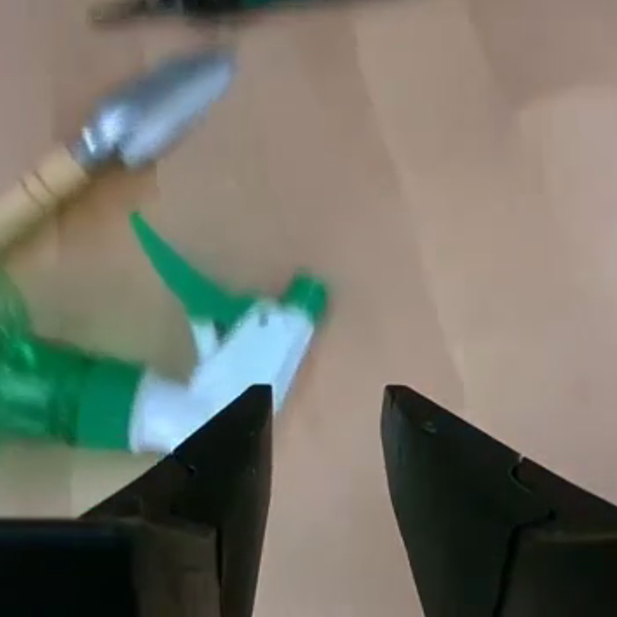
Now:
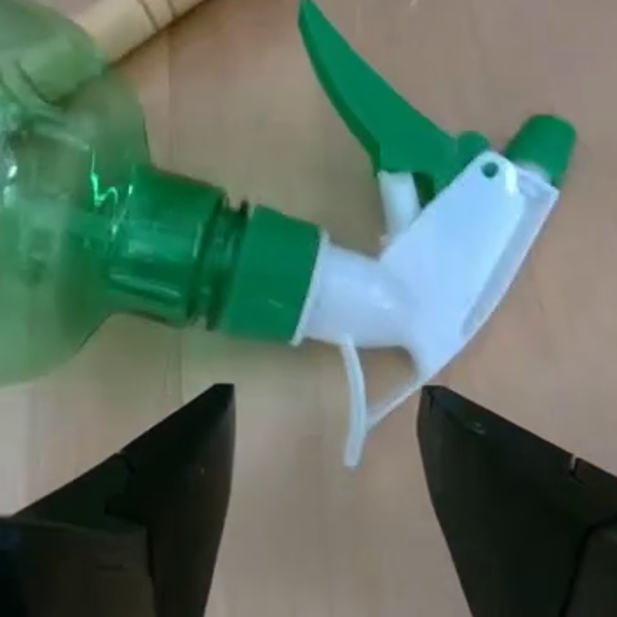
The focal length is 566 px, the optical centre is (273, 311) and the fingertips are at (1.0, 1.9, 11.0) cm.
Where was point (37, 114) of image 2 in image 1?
out of view
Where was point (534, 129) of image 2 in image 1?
[298, 283]
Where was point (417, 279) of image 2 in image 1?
[216, 396]
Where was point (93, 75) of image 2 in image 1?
out of view
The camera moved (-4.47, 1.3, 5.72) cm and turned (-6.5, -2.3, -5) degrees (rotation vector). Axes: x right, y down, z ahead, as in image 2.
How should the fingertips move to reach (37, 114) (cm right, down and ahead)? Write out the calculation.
Same point in image 1: out of view, so can't triangulate
Depth ~ 10.6 cm
Right of the camera = (x - centre x) * depth / focal length = (37 - 273) * 10.6 / 566 = -4.4 cm
Down from the camera = (y - centre y) * depth / focal length = (114 - 311) * 10.6 / 566 = -3.7 cm
Offset = (right, down, depth) - fingertips = (-4.4, -3.7, 10.6) - (1.0, 1.9, 11.0) = (-5.4, -5.6, -0.4) cm
If I closed now, would that point be between the fingertips? no
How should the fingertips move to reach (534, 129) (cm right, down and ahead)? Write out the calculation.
Same point in image 1: (298, 283)
Lens distortion: small
With the camera's turn undone = (298, 283) rotated by (6.5, 2.3, 5) degrees = (326, 221)
Parallax in x = 326 - 534 = -208 px
Pixels from centre = 326 - 273 = 53 px
Depth = (focal length * move right - pixels from centre * move ahead) / parallax = (566 * (-4.47) - 53 * 5.72) / (-208) = (-2530.02 - 303.16) / (-208) = -2833.18 / (-208) = 13.6 cm
Right of the camera = (x - centre x) * depth / focal length = (534 - 273) * 13.6 / 566 = 6.3 cm
Down from the camera = (y - centre y) * depth / focal length = (129 - 311) * 13.6 / 566 = -4.4 cm
Offset = (right, down, depth) - fingertips = (6.3, -4.4, 13.6) - (1.0, 1.9, 11.0) = (5.3, -6.3, 2.6) cm
If I closed now, would that point be between the fingertips? no
